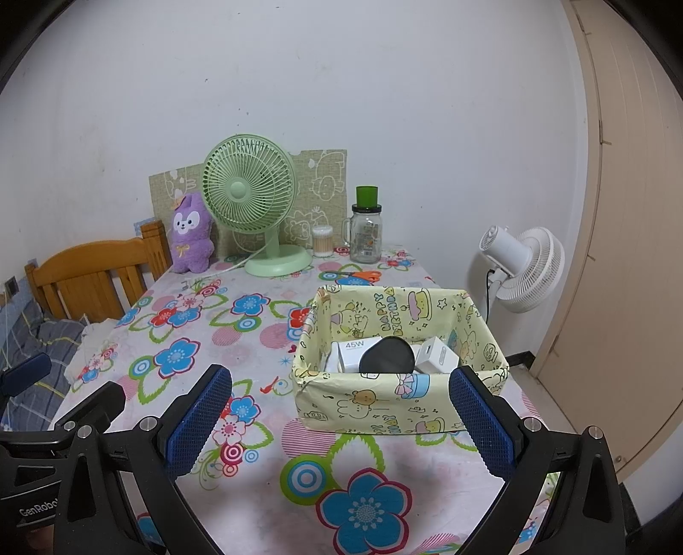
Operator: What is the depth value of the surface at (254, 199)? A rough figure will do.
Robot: 47 centimeters
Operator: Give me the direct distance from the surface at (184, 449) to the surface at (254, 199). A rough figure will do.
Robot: 49 centimeters
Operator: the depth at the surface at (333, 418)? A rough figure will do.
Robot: 22 centimeters
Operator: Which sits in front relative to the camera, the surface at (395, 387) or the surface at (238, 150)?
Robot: The surface at (395, 387)
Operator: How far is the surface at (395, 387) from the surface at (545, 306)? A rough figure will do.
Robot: 126 centimeters
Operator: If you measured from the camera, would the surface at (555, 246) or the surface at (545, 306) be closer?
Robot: The surface at (555, 246)
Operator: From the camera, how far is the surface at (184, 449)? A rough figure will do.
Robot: 6 centimeters
